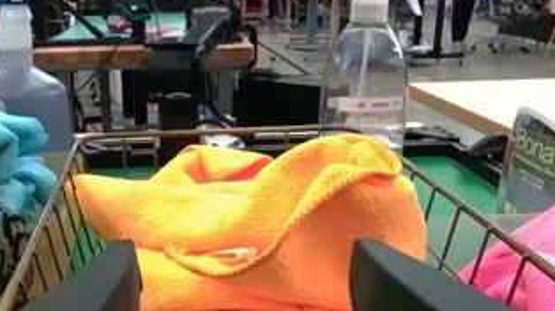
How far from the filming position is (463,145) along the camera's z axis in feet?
2.718

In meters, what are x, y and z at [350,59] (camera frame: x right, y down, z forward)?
(0.065, -0.088, 0.548)

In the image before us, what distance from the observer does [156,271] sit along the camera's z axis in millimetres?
286

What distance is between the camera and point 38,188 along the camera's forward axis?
0.463 m

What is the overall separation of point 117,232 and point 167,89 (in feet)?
1.438

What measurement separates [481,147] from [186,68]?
39.9 cm

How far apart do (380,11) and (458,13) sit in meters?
4.721

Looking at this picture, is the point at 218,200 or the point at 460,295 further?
the point at 218,200

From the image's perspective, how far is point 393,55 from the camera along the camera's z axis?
1.823 feet

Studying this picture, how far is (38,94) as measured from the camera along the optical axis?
0.610 meters

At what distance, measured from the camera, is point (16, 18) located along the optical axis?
633mm

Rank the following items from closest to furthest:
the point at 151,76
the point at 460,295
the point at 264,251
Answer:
the point at 460,295
the point at 264,251
the point at 151,76

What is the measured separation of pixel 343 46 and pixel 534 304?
0.318 m

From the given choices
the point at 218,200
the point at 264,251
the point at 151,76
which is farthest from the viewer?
the point at 151,76

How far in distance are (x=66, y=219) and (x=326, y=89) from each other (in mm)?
298

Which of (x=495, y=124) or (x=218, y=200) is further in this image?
(x=495, y=124)

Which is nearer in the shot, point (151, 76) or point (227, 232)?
point (227, 232)

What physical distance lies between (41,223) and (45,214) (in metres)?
0.013

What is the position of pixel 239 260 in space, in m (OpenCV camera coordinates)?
(-0.020, 0.052, 0.285)

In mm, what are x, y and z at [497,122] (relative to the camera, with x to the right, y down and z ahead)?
(342, -50, 973)

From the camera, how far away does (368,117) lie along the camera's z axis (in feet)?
1.771

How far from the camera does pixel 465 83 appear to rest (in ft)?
4.198

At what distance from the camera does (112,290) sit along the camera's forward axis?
79mm
